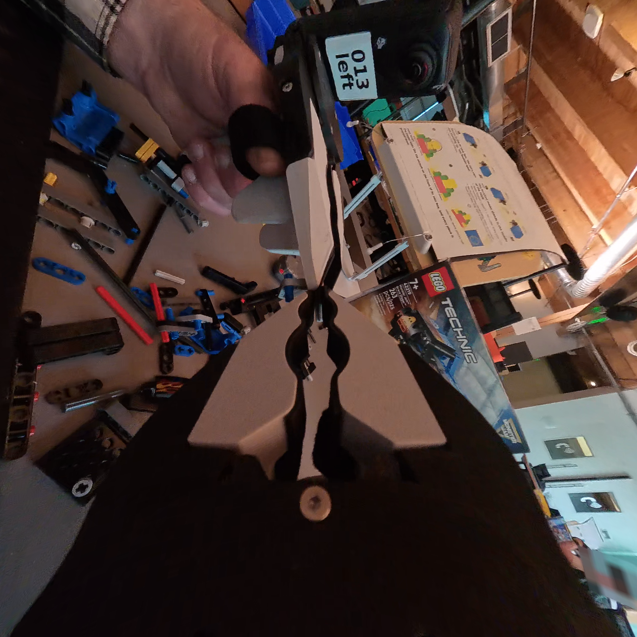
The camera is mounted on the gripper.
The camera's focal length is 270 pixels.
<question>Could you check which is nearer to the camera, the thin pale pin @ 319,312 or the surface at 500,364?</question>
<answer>The thin pale pin @ 319,312</answer>
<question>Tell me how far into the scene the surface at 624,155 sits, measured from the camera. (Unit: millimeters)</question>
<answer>3444 millimeters</answer>
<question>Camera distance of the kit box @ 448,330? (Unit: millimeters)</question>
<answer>339 millimeters</answer>
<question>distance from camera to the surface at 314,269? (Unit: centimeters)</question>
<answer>13.7 centimeters</answer>
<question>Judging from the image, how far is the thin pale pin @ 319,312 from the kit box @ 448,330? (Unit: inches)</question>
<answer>10.4 inches</answer>
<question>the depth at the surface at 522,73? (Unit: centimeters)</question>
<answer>499.5 centimeters</answer>
